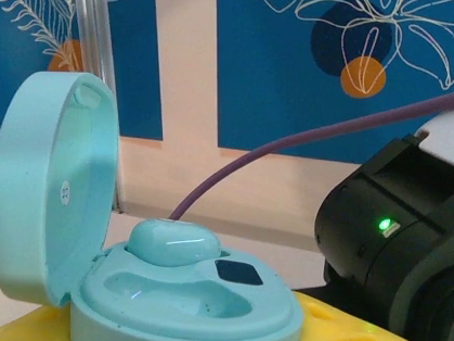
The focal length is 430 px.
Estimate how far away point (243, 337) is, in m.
0.061
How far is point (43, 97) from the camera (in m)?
0.075
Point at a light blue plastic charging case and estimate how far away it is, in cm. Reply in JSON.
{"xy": [180, 338], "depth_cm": 6.0}
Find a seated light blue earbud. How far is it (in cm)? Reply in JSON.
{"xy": [174, 243], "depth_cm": 8.4}
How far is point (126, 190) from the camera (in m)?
0.897
